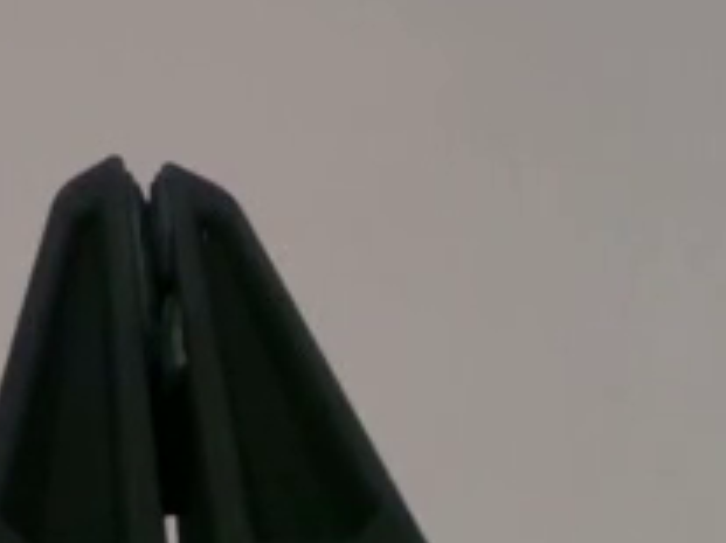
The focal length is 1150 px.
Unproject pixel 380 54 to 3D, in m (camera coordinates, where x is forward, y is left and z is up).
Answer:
(0.539, -0.006, 0.100)

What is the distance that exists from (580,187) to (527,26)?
13.9cm

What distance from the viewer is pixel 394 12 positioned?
57.4 centimetres

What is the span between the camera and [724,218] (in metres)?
0.50

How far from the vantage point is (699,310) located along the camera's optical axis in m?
0.45

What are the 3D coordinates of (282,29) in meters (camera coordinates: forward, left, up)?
(0.538, 0.039, 0.113)

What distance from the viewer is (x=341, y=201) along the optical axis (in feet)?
1.46

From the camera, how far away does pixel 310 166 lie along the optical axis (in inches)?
17.96

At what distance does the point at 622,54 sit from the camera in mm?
591

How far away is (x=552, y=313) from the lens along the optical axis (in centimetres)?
42.9

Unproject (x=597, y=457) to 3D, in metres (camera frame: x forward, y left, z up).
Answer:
(0.393, -0.070, -0.058)

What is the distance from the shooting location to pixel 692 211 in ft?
1.62

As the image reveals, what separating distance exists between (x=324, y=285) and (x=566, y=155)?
0.14m

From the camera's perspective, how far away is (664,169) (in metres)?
0.51

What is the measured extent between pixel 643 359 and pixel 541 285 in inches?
1.62
